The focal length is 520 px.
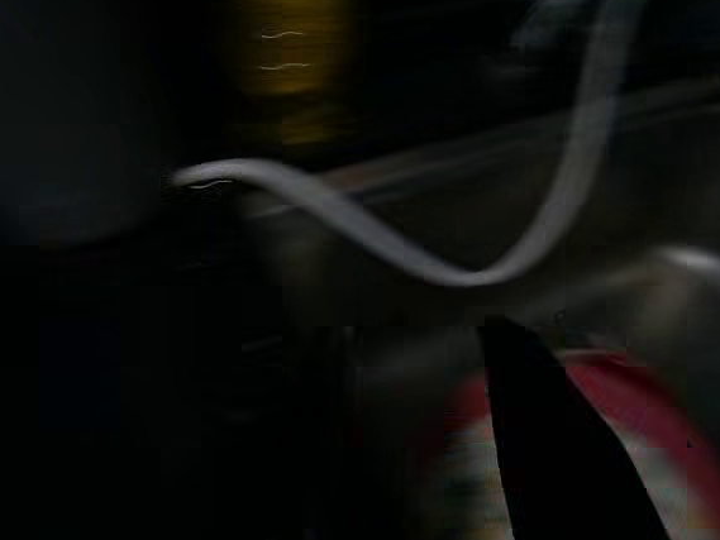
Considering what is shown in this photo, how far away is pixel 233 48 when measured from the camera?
0.304m

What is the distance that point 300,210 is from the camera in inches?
12.81

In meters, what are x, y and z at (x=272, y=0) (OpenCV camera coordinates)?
(-0.050, -0.154, 0.292)

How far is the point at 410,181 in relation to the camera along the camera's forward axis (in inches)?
14.25

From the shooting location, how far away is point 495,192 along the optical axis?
40.0cm

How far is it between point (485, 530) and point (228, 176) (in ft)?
0.895

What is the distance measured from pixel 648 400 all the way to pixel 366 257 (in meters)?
0.218

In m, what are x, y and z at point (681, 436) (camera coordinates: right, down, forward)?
(0.211, 0.110, 0.334)

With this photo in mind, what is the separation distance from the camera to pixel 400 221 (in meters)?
0.366

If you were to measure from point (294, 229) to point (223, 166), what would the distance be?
0.057 meters

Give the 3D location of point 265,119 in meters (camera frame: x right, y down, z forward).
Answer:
(-0.062, -0.098, 0.335)

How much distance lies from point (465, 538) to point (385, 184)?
236 mm

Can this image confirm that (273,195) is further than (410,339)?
No

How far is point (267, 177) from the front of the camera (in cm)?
31.7

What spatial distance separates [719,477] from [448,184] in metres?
0.257

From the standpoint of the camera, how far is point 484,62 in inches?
16.30

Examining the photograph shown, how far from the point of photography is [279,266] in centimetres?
32.4

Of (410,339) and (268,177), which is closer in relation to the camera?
(268,177)

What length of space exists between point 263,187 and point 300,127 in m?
0.058

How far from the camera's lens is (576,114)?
0.406 meters
